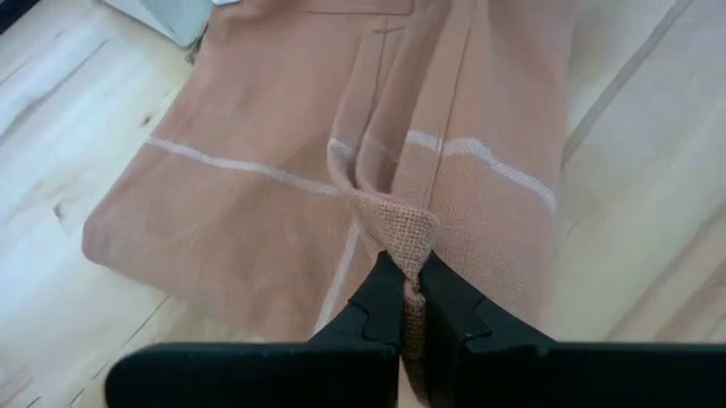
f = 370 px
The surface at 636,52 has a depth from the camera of 20 cm.
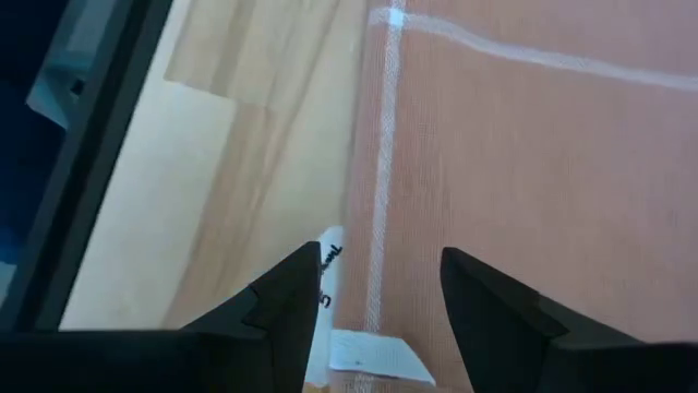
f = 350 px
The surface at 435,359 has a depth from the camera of 13 cm.
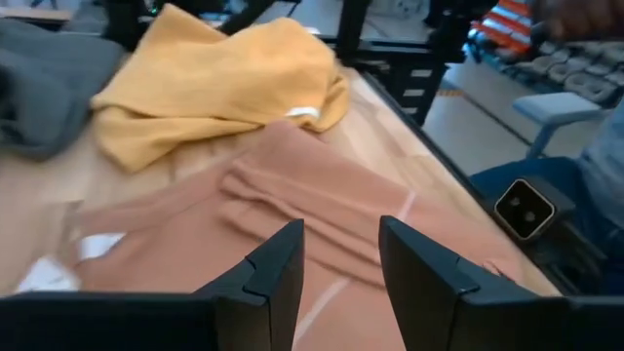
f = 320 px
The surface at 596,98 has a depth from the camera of 227 cm.
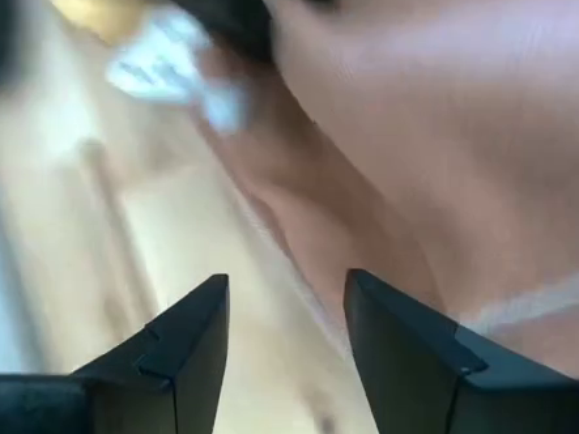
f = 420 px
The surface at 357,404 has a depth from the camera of 14 cm.
